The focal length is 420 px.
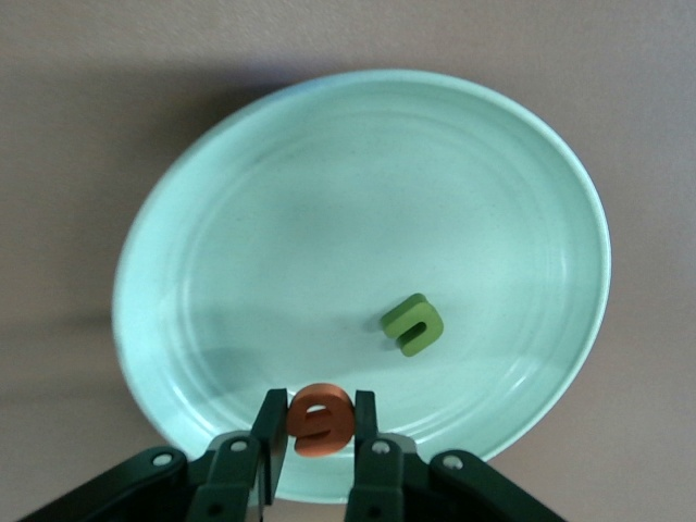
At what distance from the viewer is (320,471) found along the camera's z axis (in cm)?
21.1

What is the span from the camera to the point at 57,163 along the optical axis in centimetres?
15.1

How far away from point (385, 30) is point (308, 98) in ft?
0.144

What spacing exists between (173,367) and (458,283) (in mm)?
128

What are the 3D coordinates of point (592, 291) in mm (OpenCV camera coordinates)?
(103, 13, 179)

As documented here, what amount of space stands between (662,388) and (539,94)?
7.75 inches

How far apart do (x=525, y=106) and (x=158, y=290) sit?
160 mm

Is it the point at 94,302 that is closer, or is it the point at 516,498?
the point at 516,498

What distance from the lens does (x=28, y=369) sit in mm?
184

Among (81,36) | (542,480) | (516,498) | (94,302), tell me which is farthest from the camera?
(542,480)

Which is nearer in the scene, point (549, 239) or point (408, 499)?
point (408, 499)

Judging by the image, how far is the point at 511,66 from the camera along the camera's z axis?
0.523ft

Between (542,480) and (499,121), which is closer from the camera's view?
(499,121)

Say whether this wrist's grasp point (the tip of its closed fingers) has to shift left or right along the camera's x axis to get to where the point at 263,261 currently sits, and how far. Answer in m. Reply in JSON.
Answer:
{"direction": "left", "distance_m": 0.025}

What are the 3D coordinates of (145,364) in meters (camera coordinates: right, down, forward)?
(-0.080, 0.040, 0.163)

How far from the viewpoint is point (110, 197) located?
158 millimetres

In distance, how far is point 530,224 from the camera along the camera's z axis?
179 millimetres

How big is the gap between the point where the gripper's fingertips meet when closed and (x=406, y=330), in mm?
53

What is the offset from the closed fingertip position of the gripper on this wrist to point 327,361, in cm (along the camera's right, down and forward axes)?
(0.0, -1.3, 3.4)

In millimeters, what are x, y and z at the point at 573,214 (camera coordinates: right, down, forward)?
(89, -19, 167)

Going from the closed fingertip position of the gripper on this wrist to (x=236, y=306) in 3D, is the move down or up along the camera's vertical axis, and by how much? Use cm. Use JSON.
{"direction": "up", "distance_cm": 4.1}

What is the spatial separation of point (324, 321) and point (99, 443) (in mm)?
130

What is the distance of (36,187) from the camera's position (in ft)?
0.502

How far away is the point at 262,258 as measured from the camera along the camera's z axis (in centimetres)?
17.3

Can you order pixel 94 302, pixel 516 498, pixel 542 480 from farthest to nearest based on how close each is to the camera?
1. pixel 542 480
2. pixel 94 302
3. pixel 516 498

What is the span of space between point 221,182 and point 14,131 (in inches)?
2.85

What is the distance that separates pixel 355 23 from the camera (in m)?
0.146
